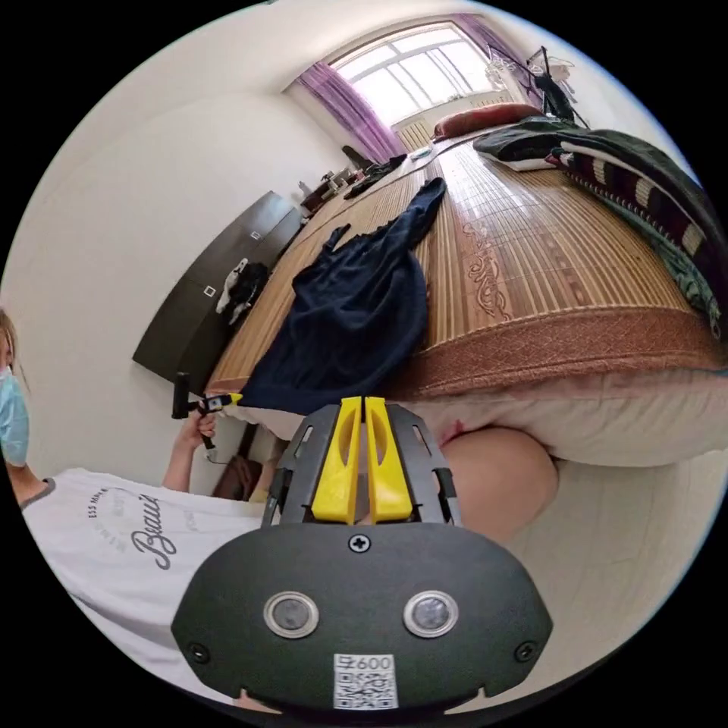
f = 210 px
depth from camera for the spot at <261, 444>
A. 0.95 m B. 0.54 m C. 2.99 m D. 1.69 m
D
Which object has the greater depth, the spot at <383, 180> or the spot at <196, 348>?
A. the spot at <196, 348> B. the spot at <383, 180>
A
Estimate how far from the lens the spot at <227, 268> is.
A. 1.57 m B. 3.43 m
A
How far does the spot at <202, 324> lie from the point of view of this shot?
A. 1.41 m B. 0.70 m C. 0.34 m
A
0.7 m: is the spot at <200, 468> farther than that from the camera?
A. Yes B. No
A
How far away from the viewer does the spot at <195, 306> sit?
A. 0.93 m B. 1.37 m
B
